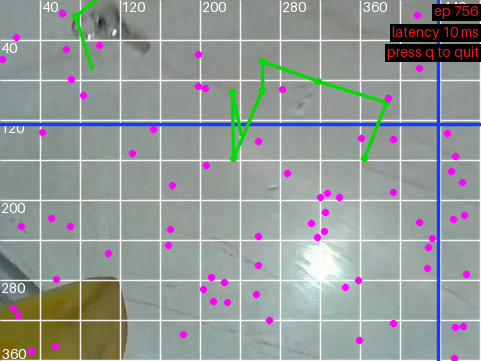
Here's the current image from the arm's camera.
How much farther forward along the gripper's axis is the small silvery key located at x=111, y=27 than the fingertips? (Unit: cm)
17.0
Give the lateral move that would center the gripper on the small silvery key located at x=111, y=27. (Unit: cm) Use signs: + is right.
-8.9
